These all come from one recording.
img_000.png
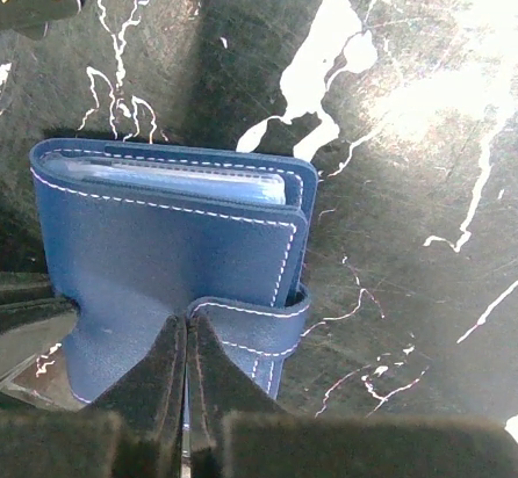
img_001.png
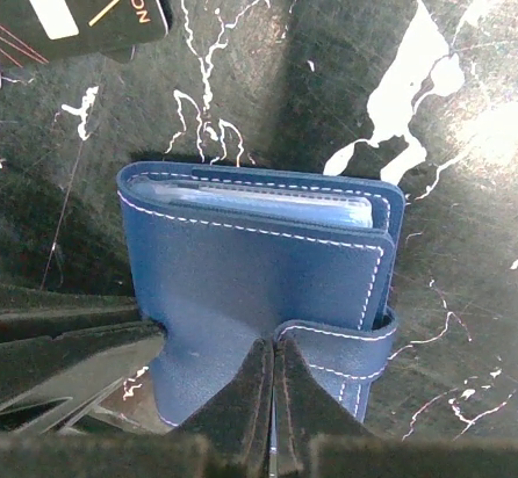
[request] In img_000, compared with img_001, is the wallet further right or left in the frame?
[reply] left
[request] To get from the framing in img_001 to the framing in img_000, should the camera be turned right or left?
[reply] right
